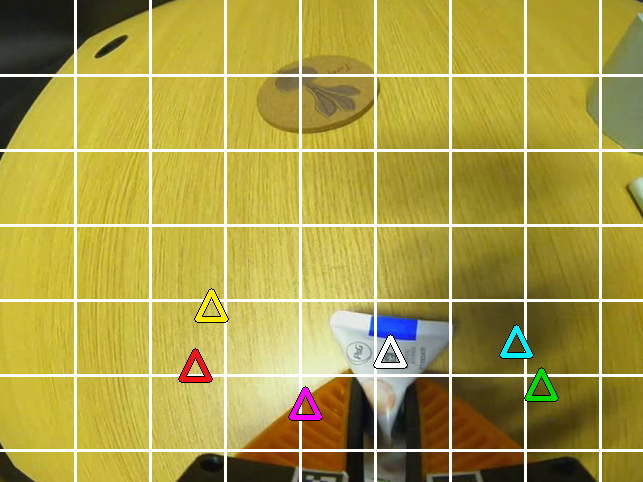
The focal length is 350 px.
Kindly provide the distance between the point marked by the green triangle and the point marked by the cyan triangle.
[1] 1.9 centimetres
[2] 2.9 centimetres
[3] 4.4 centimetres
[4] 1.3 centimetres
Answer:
2
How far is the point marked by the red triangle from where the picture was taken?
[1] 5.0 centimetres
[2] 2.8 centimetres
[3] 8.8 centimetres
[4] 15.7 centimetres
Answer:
4
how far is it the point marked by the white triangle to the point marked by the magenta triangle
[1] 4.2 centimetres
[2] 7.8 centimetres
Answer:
1
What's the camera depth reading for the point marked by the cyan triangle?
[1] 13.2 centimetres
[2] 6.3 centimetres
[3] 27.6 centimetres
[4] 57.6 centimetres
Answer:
1
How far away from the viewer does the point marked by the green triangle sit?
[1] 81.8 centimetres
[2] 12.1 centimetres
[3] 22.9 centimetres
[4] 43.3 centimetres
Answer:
2
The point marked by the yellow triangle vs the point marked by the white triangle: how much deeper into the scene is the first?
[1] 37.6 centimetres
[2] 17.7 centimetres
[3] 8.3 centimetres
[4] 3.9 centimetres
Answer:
4
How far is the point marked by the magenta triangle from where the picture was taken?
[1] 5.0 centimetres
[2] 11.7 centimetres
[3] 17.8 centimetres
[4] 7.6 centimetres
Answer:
2
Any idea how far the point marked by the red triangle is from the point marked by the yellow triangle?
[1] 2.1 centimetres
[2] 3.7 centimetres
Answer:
2
